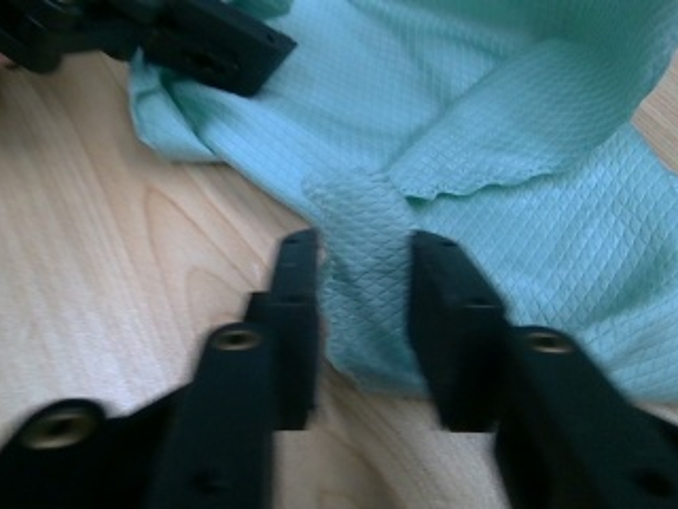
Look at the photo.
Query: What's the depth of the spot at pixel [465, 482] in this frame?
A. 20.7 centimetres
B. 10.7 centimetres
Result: B
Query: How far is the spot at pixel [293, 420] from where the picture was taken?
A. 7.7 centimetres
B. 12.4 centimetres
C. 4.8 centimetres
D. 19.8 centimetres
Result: A
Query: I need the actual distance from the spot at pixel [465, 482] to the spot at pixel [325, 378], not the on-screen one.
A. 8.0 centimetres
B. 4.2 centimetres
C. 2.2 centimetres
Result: B
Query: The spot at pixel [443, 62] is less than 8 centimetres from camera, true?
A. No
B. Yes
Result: A
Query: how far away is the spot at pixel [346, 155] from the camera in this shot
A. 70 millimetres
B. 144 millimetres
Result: B
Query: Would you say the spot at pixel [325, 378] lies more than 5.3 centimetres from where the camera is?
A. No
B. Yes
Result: B
